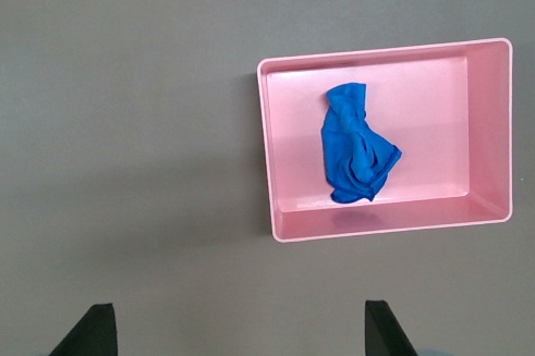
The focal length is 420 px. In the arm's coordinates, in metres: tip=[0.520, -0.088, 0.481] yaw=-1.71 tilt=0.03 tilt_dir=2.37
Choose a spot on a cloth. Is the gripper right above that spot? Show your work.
Cloth: at (359, 157)
Spot straight below the gripper: (264, 151)
Error right in the picture ≈ 0.131 m
Error up in the picture ≈ -0.002 m
Picture right, in the arm's axes = (cos(yaw), sin(yaw)) = (cos(-1.71), sin(-1.71)) = (-0.139, -0.990)
Picture up, in the arm's axes = (-sin(yaw), cos(yaw)) = (0.990, -0.139)
Move = error right × picture right + error up × picture up = 0.131 × (-0.139, -0.990) + (-0.002) × (0.990, -0.139) = (-0.020, -0.129) m
Goal = tip + move = (0.520, -0.088) + (-0.020, -0.129) = (0.500, -0.217) m
Length of the move = √((-0.020)² + (-0.129)²) = 0.131 m
Lined up (within 0.02 m)? 0.131 ≥ 0.02, so no
